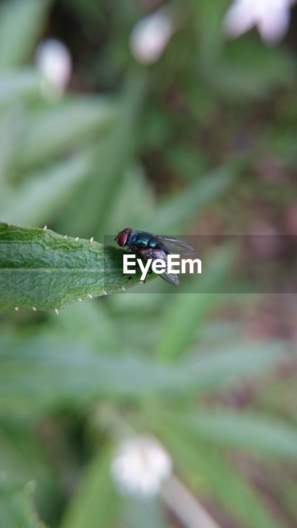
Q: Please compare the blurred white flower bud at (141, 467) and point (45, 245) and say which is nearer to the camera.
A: point (45, 245)
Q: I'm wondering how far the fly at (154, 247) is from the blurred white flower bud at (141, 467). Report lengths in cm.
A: 6 centimeters
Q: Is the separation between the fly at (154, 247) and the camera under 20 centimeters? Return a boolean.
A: true
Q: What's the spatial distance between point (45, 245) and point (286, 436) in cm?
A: 9 centimeters
